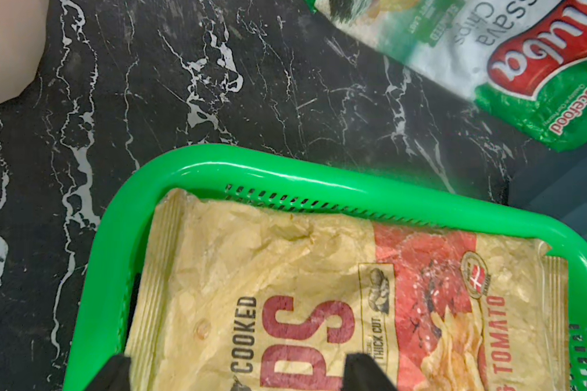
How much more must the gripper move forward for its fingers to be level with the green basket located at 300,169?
14.7 cm
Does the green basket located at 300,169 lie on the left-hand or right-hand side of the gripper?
right
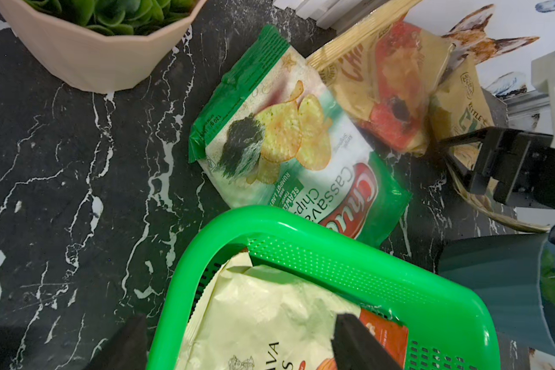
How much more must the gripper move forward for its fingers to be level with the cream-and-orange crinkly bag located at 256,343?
10.0 cm
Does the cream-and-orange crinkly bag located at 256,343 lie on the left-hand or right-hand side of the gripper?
right
